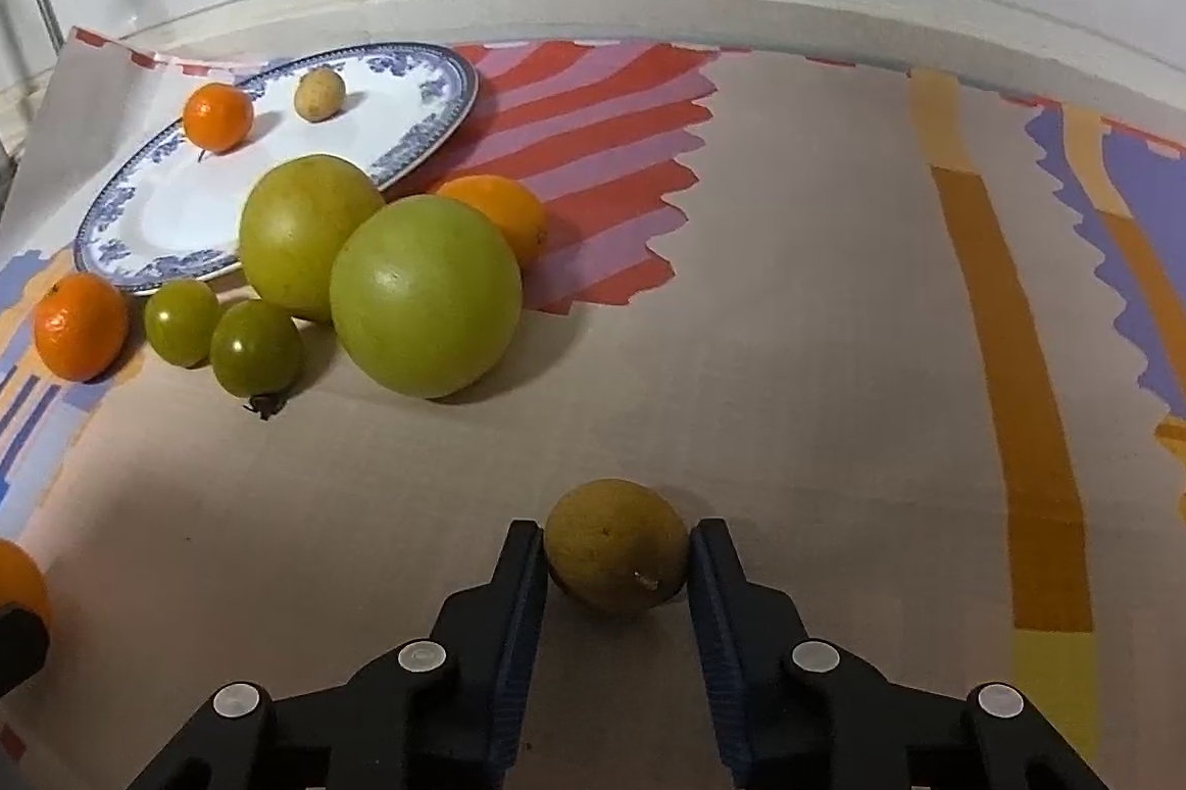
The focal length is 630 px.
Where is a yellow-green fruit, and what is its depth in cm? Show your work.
Location: (615, 543)
Edges: (544, 546), (687, 546)
Apparent size = 687 − 544 = 143 px
Actual size ≈ 2.6 cm
Distance from the camera = focal length × actual size ÷ apparent size = 630 × 2.6 ÷ 143 = 11.5 cm
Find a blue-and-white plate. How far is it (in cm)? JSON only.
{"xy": [161, 220], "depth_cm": 23.7}
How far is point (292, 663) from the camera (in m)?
0.11
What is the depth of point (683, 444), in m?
0.15
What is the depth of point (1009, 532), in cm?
12.7
